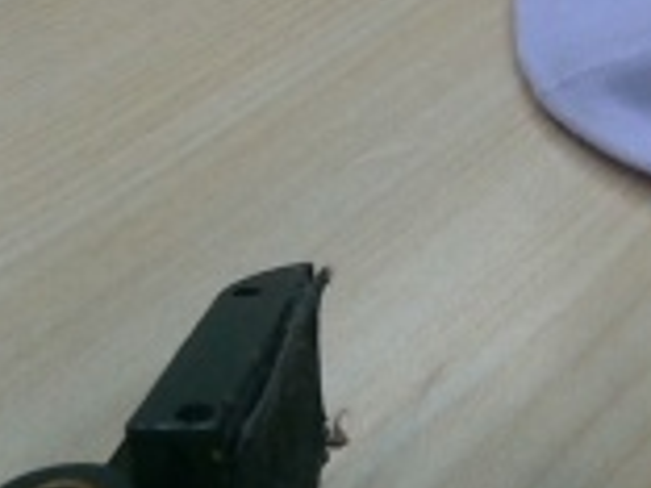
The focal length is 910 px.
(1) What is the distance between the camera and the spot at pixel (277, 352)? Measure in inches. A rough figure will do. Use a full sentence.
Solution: The range from the camera to the spot at pixel (277, 352) is 3in.
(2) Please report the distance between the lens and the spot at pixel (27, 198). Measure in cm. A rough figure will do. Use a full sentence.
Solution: The spot at pixel (27, 198) sits 15cm from the camera.
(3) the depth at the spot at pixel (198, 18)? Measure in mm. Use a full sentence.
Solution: In camera coordinates, the spot at pixel (198, 18) has a depth of 173mm.
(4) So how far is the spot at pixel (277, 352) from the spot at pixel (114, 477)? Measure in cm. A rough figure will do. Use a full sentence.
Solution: The direct distance between the spot at pixel (277, 352) and the spot at pixel (114, 477) works out to 2cm.
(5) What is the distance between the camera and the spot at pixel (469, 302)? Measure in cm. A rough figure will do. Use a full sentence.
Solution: The distance from the camera to the spot at pixel (469, 302) is 14cm.
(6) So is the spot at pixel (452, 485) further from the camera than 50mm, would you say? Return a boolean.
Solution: True
